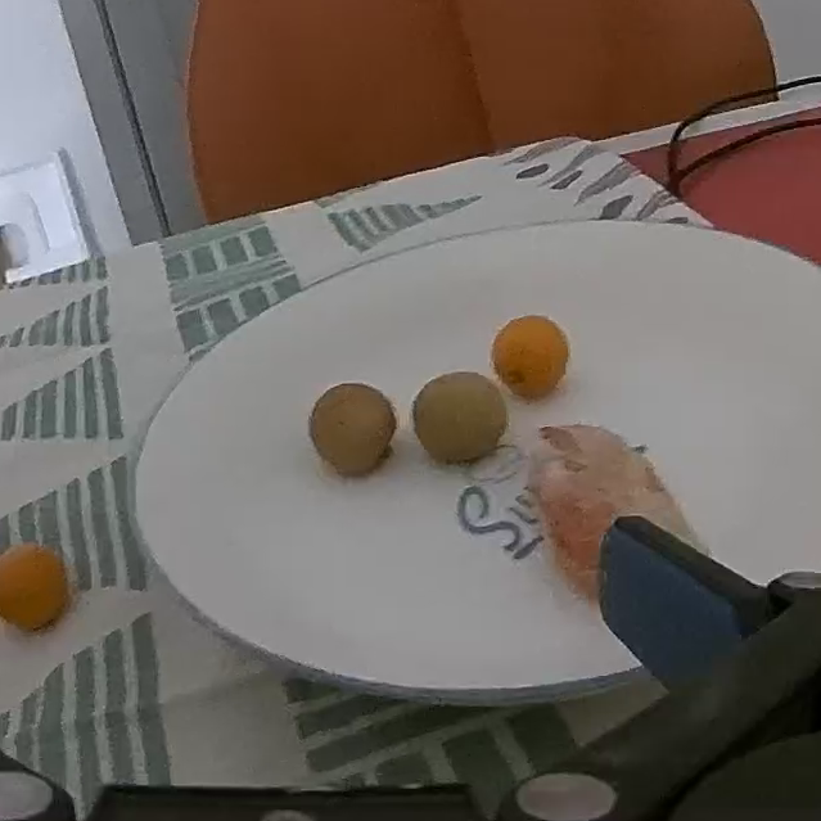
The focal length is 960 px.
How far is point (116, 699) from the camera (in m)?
0.23
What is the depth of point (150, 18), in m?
1.64
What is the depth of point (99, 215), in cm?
176.1
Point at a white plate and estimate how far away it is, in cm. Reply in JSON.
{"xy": [756, 378], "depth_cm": 25.4}
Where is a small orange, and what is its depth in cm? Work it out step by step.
Position in the image: (527, 355)
Edges: (503, 327), (559, 382)
Span in the image = sqrt((559 - 503)^2 + (382 - 327)^2) = 78 px
True span ≈ 2.5 cm
Depth = focal length * true span / span in the image = 960 * 2.5 / 78 = 30.8 cm
